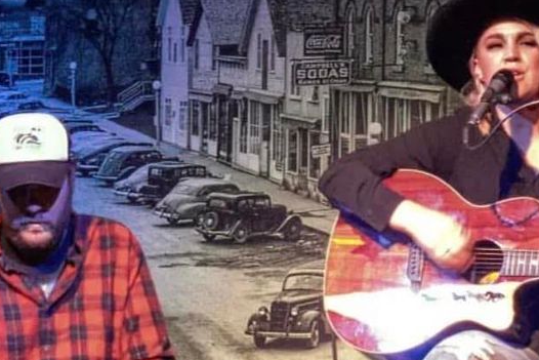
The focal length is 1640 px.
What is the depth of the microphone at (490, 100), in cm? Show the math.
Edge pixels: (510, 71), (474, 126)
Actual span across the line of sight ≈ 15.4 cm
Span in pixels = √((510 - 474)² + (126 - 71)²) = 66 px
Depth = focal length · actual span / span in pixels = 1640 · 15.4 / 66 = 382.7 cm
